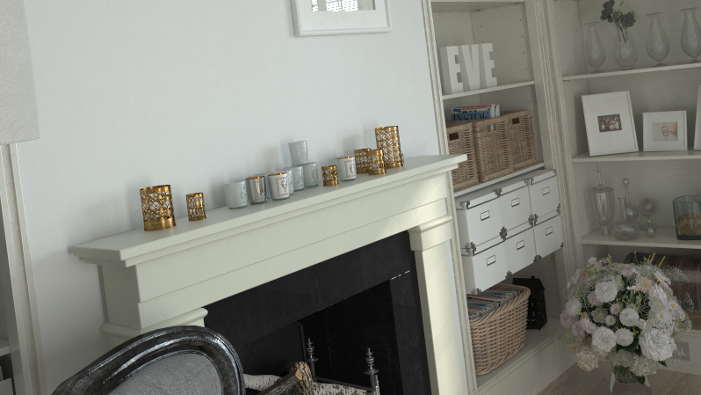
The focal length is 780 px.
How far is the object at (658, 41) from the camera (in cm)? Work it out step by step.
Edge pixels: (658, 12), (658, 64)
Actual span ≈ 24.6 cm
Span in the image = 64 - 12 = 52 px
Distance from the camera = focal length * actual span / span in the image = 780 * 24.6 / 52 = 369.0 cm
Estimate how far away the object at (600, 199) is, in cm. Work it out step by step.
Edge pixels: (598, 171), (609, 234)
Actual span ≈ 32.2 cm
Span in the image = sqrt((609 - 598)^2 + (234 - 171)^2) = 64 px
Distance from the camera = focal length * actual span / span in the image = 780 * 32.2 / 64 = 392.4 cm
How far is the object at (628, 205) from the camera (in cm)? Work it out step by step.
Edge pixels: (622, 178), (636, 220)
Actual span ≈ 22.4 cm
Span in the image = sqrt((636 - 622)^2 + (220 - 178)^2) = 44 px
Distance from the camera = focal length * actual span / span in the image = 780 * 22.4 / 44 = 397.1 cm
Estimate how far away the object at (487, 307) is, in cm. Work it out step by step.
Edge pixels: (468, 322), (520, 290)
Actual span ≈ 27.9 cm
Span in the image = sqrt((520 - 468)^2 + (322 - 290)^2) = 61 px
Distance from the camera = focal length * actual span / span in the image = 780 * 27.9 / 61 = 356.8 cm
